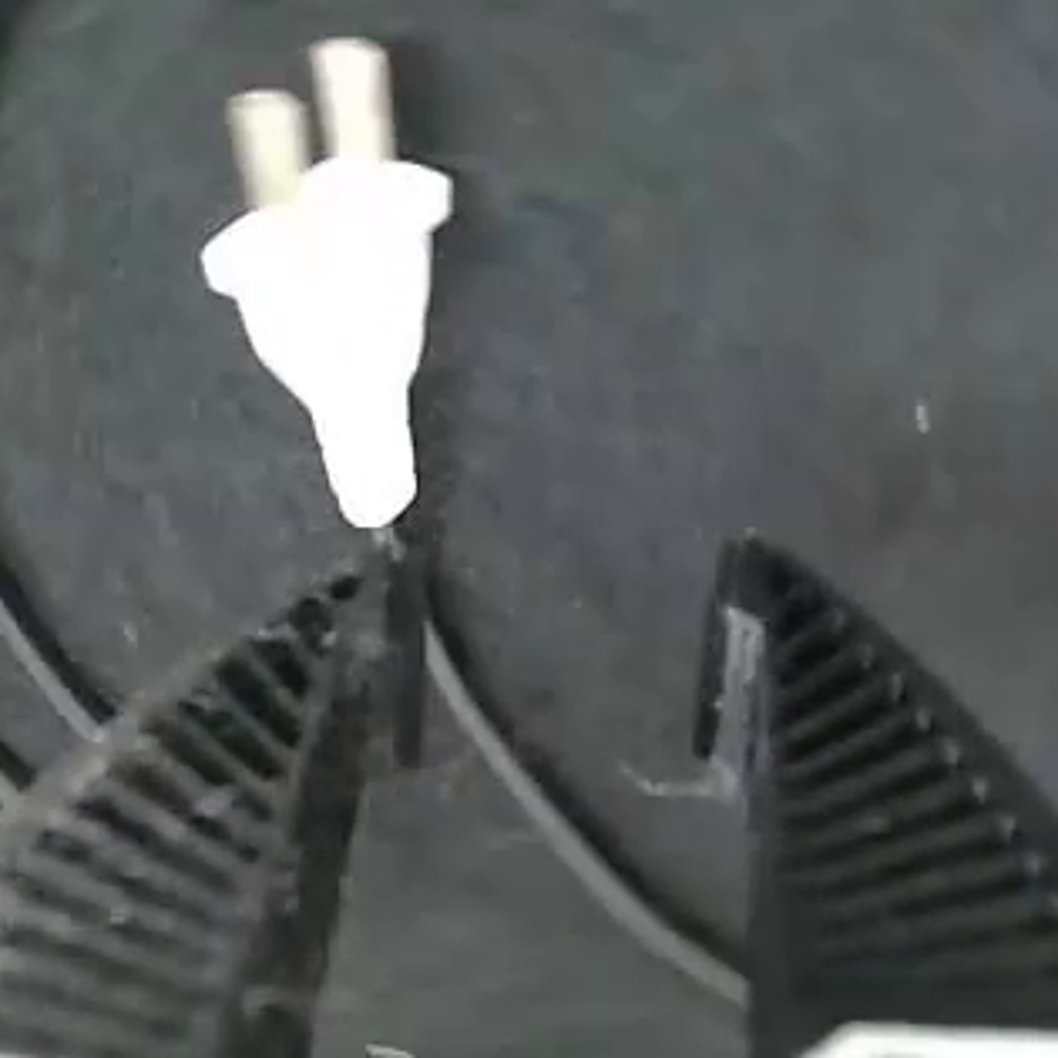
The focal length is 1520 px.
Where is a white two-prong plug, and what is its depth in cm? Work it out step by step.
Location: (337, 287)
Endpoints: (202, 263), (429, 292)
Size in pixels = √((429 − 202)² + (292 − 263)²) = 229 px
Physical size ≈ 2.5 cm
Distance = focal length × physical size ÷ size in pixels = 1520 × 2.5 ÷ 229 = 16.6 cm
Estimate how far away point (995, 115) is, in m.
0.152
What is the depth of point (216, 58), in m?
0.156
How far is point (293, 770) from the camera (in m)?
0.104
